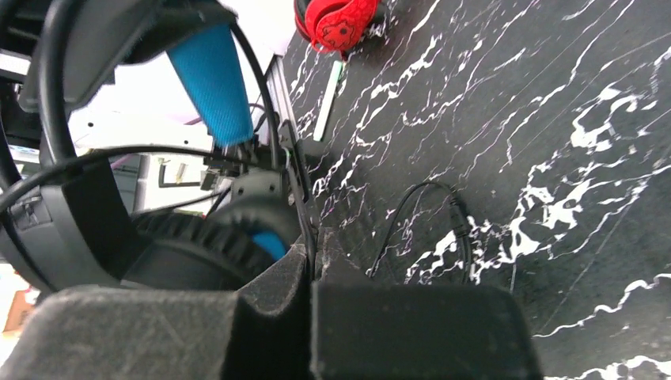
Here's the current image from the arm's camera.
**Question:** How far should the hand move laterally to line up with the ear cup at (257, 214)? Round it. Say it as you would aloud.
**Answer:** five centimetres to the left

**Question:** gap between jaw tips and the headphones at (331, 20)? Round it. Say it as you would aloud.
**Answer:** thirty-seven centimetres

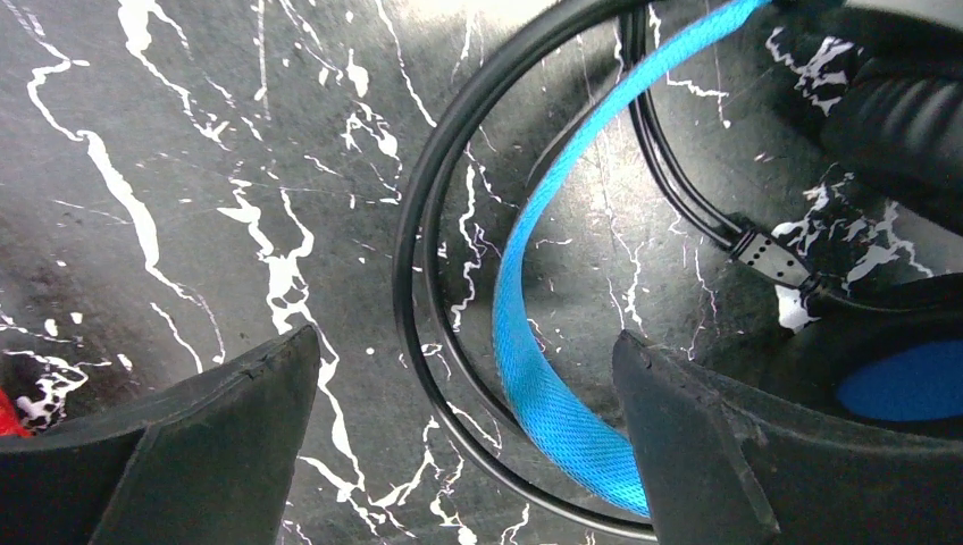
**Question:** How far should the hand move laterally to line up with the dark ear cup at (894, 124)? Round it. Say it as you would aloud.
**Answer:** ten centimetres to the right

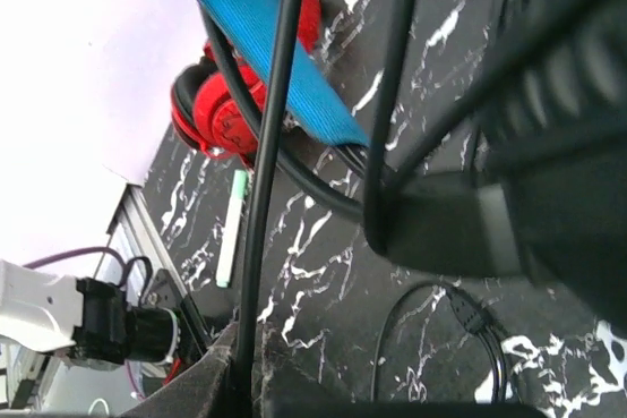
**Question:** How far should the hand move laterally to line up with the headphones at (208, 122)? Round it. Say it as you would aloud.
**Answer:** five centimetres to the left

